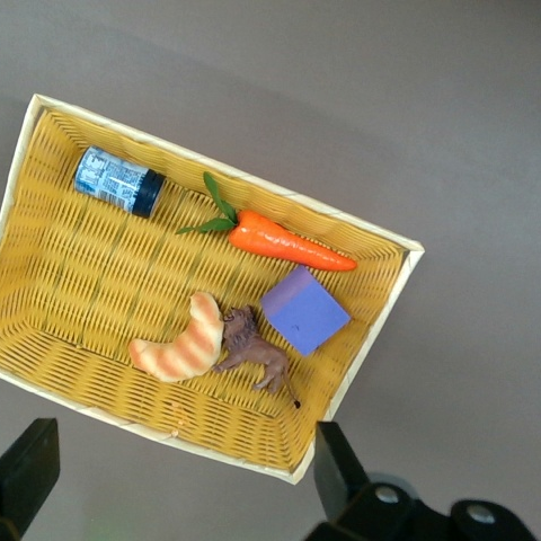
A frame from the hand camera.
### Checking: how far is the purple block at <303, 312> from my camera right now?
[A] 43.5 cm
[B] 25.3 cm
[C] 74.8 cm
A

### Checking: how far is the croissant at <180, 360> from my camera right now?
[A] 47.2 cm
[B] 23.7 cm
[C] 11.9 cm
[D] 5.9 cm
A

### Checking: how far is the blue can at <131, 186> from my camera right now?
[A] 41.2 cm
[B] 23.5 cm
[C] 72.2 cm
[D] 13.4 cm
A

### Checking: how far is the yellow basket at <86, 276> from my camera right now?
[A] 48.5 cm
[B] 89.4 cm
A

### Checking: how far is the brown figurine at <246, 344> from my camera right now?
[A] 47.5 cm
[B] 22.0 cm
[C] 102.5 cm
A

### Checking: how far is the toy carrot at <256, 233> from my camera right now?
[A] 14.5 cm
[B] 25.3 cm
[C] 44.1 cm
C

